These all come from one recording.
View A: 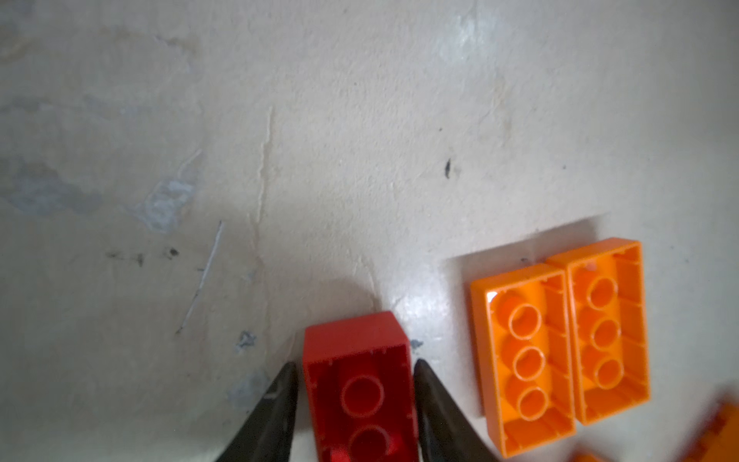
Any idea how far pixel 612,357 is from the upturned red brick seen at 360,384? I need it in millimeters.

105

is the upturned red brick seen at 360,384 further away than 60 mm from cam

Yep.

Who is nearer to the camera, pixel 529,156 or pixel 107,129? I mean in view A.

pixel 107,129

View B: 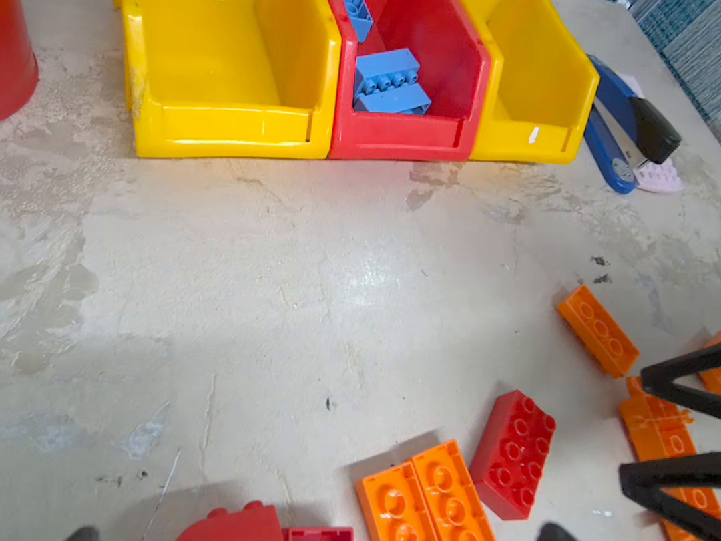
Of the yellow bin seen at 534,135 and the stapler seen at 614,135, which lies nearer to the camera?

yellow bin

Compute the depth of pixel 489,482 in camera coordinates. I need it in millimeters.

254

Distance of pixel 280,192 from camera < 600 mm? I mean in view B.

Yep.

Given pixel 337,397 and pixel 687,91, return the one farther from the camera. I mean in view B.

pixel 687,91

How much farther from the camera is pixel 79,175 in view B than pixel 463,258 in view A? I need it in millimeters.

145

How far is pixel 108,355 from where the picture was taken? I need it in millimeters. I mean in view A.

88

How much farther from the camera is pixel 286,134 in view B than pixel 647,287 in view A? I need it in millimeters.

162

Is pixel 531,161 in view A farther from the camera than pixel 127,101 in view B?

Nope.

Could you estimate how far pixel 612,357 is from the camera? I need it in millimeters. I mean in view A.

104

